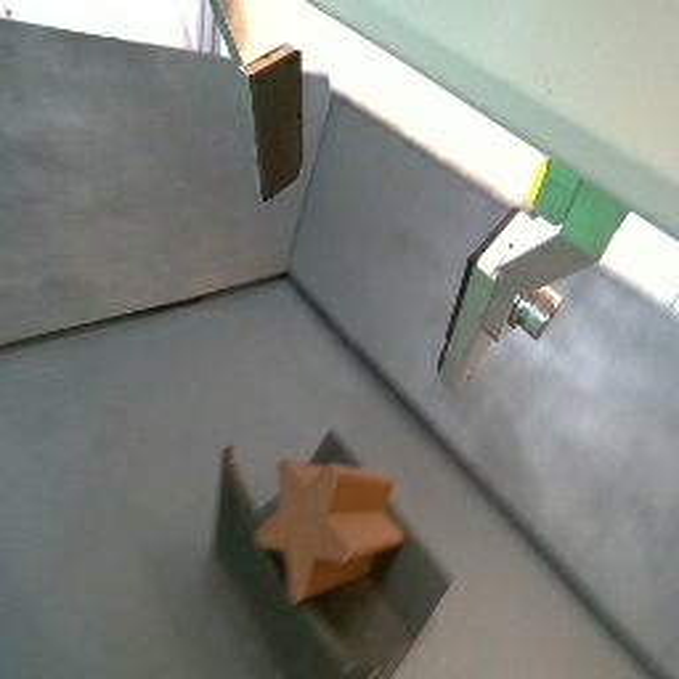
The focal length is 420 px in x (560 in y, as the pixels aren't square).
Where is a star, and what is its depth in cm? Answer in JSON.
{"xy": [330, 529], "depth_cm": 20.4}
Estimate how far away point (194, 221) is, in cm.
45.0
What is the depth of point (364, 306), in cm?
47.4
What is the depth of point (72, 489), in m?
0.282
